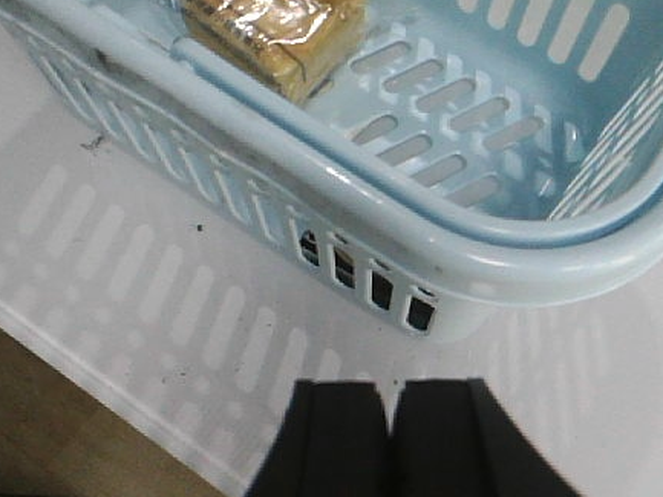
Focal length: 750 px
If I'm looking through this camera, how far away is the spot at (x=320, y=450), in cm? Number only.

9.5

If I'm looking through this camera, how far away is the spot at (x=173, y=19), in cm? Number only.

43.4

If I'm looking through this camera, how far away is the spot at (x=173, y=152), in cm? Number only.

34.7

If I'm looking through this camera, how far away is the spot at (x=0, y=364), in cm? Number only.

114.5

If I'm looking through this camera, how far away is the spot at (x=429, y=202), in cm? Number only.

18.8

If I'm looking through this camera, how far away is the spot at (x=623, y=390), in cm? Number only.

36.1

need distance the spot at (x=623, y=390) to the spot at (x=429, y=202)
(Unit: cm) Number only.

22.3

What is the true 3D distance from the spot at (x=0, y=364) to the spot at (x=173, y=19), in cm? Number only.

86.5

